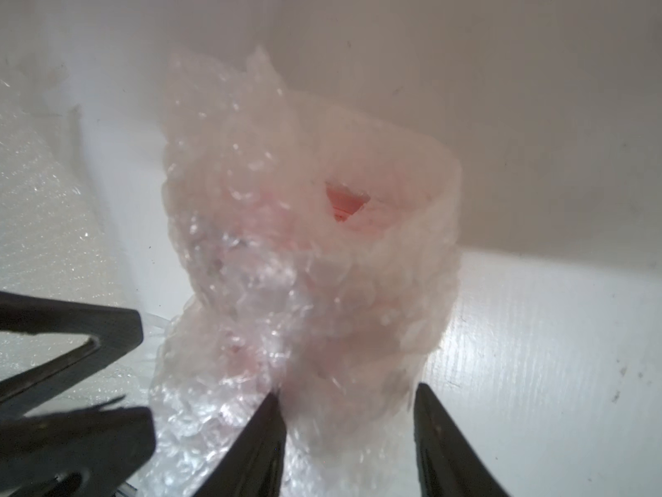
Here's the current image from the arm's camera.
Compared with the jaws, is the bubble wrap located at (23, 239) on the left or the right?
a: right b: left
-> b
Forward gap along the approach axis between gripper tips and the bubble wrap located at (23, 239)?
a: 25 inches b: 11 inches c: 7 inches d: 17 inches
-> c
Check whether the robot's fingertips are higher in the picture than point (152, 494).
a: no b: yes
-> b
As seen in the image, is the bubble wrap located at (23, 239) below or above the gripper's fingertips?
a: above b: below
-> a
